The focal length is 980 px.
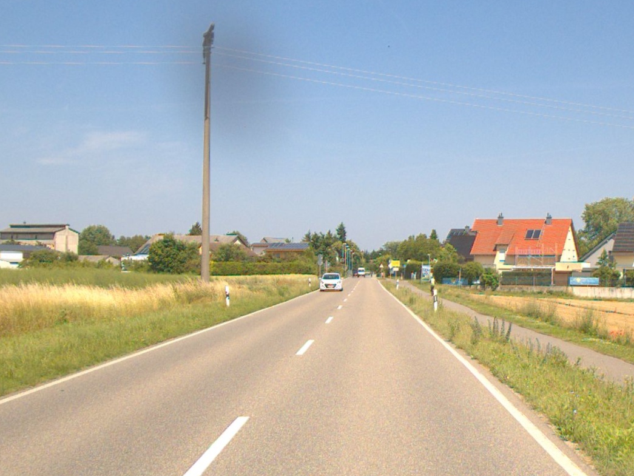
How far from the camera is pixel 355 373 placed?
15.1 m

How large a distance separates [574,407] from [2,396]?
23.2ft

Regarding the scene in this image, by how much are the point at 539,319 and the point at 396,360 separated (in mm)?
29481

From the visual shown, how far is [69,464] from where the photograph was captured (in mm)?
7947

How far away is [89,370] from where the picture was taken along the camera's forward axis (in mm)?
15872

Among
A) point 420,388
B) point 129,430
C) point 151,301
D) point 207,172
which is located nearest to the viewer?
point 129,430

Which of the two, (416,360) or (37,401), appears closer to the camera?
(37,401)

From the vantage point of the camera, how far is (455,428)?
32.4 feet

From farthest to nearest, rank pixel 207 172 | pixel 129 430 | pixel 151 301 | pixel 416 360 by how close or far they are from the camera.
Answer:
pixel 207 172 > pixel 151 301 > pixel 416 360 > pixel 129 430

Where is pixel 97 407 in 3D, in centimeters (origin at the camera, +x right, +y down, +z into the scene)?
(-249, 185, 1141)

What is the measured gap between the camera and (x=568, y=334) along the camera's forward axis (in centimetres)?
3404

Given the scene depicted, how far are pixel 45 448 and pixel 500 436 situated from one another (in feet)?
13.8

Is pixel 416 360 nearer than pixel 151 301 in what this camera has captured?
Yes

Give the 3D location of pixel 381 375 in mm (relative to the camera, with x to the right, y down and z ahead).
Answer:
(981, 1993, 14861)

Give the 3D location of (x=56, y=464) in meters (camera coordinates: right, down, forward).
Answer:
(-2.08, 1.73, 8.03)

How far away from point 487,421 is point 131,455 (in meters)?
3.93

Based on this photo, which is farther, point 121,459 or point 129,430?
point 129,430

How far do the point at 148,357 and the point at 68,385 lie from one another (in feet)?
13.5

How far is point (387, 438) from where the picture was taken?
918 centimetres

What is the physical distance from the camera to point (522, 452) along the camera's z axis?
8.55 metres

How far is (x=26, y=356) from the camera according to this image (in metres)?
17.0

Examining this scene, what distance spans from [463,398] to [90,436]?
4.93m

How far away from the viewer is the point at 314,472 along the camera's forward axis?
7639 millimetres
